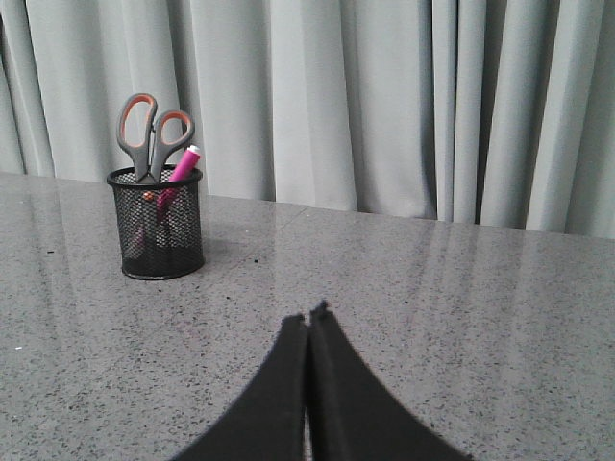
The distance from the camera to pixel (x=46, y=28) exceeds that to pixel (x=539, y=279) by 292 mm.
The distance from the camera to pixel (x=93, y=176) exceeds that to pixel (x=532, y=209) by 197 mm.
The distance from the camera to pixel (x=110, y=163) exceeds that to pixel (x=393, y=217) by 183 mm.
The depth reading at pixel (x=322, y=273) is 487 mm.
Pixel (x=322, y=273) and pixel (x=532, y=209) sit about 333 mm from each other.
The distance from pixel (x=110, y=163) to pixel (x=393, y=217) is 520 mm.
